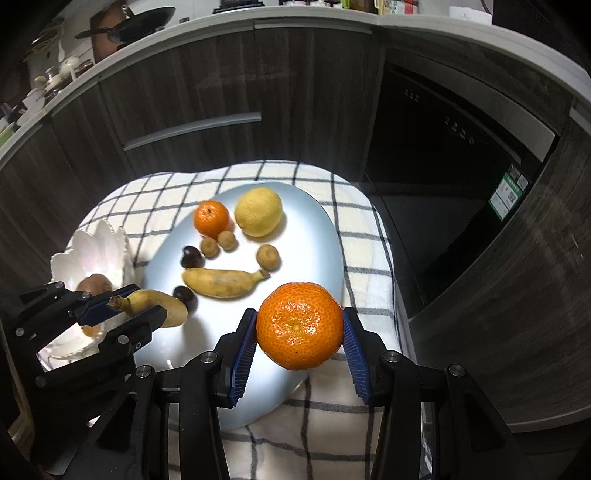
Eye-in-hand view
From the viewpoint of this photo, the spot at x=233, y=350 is 0.084 m away.
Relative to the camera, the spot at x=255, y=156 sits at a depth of 0.814 m.
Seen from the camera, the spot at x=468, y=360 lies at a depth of 0.327 m.
